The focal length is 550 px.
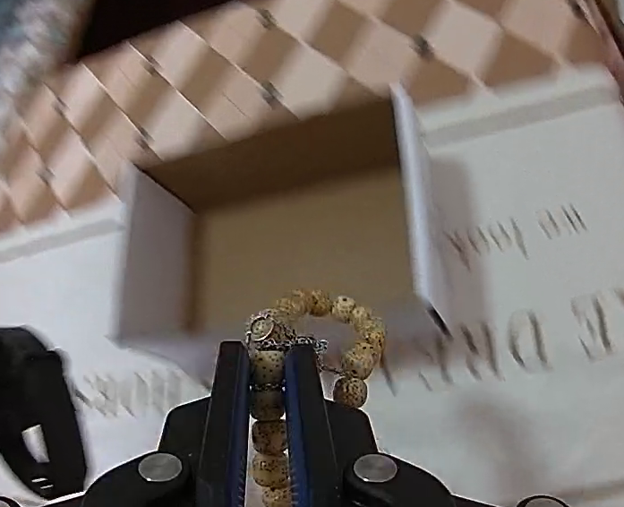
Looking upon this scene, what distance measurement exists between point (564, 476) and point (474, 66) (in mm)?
262

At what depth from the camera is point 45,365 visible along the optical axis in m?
0.187

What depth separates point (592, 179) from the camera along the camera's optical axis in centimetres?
29.5

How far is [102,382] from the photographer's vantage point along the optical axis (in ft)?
1.234

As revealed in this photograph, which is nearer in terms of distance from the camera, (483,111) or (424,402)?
(424,402)

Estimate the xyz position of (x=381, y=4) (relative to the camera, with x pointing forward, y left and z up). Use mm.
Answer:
(398, -57, 192)

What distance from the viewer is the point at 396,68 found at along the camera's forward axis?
0.374 meters

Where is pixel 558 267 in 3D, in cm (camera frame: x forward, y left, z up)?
(28.8, -13.8, -0.9)

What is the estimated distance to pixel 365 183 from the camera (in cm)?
34.9

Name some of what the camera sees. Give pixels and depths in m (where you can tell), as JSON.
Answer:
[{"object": "tan bead bracelet", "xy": [358, 318]}, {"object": "box", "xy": [288, 227], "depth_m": 0.359}]

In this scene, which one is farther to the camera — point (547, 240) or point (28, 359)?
point (547, 240)

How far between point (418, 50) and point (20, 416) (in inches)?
13.28

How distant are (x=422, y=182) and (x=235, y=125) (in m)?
0.193

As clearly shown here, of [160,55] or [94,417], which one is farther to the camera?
[160,55]

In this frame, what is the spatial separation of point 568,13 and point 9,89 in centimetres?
61.6

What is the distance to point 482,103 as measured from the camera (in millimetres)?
339

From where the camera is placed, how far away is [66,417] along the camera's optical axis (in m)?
0.185

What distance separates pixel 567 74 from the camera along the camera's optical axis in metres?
0.321
